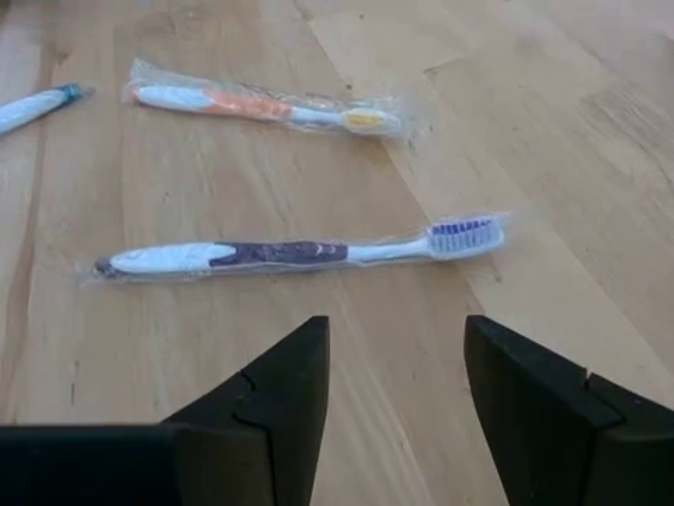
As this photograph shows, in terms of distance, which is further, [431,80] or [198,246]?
[431,80]

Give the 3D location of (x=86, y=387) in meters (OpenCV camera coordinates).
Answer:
(-0.098, 0.053, 0.180)

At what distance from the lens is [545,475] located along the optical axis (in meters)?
0.069

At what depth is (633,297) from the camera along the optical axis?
169 millimetres

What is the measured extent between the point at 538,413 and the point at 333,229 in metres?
0.149

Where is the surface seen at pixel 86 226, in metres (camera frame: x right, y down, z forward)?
(-0.128, -0.013, 0.234)

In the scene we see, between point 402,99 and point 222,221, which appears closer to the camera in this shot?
point 222,221

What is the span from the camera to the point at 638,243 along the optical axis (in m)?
0.183

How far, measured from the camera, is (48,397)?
180 millimetres

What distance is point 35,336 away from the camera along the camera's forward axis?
199 millimetres

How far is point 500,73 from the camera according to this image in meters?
0.263

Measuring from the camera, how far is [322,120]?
252 mm

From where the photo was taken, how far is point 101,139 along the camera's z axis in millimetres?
278

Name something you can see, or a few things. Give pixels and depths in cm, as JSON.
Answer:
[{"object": "orange-handled toothbrush", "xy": [264, 107], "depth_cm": 26.2}, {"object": "purple handle", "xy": [302, 253], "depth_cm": 19.6}]

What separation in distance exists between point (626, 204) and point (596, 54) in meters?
0.120

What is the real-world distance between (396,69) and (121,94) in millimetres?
182

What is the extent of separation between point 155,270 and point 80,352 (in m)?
0.044

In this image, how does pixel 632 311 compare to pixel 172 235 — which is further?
pixel 172 235
